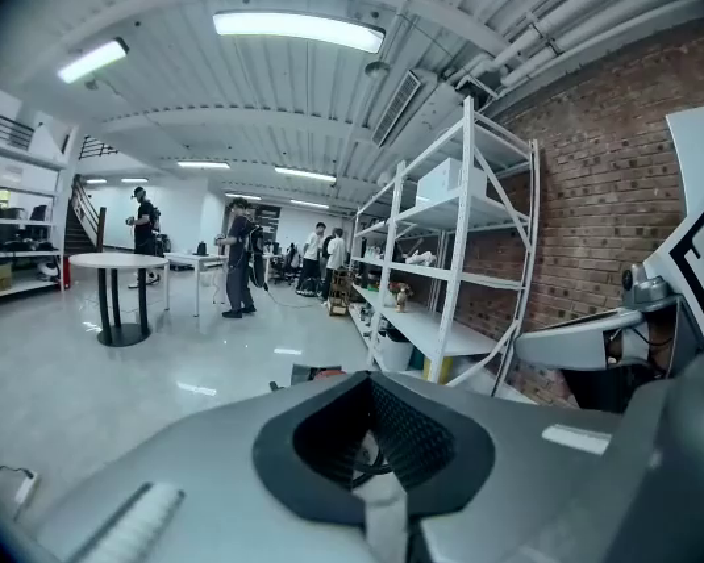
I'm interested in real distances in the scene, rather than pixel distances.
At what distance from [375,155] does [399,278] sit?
231.2 centimetres

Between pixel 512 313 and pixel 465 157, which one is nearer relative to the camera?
pixel 465 157

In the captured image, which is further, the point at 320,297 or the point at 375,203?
the point at 320,297

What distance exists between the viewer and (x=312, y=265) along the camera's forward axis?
4.51 meters

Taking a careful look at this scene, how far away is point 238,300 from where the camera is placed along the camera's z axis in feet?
8.11

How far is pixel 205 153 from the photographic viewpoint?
3.35 m

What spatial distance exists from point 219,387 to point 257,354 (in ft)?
1.83

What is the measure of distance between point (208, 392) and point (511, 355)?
6.552ft

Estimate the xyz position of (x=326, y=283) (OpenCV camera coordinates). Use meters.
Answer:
(-0.521, 0.041, 4.132)

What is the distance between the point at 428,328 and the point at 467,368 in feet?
1.68

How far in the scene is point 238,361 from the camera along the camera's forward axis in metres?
1.57

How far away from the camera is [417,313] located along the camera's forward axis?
1.72 meters

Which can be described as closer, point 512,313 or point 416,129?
point 512,313

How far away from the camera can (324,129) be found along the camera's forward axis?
235.8 cm

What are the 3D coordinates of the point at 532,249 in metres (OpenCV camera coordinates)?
(1.067, -0.192, 0.910)

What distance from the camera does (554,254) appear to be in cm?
83.2

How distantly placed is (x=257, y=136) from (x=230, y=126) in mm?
481

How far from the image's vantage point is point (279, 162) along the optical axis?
12.839 ft

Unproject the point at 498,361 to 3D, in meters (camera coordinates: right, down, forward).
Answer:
(1.031, 0.579, 1.155)

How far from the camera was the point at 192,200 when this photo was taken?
4308mm

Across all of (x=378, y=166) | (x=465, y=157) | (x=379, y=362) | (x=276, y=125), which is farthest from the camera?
(x=378, y=166)

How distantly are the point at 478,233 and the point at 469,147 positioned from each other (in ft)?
3.00

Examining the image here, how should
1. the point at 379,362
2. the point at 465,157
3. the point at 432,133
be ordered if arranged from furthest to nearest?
the point at 432,133
the point at 379,362
the point at 465,157
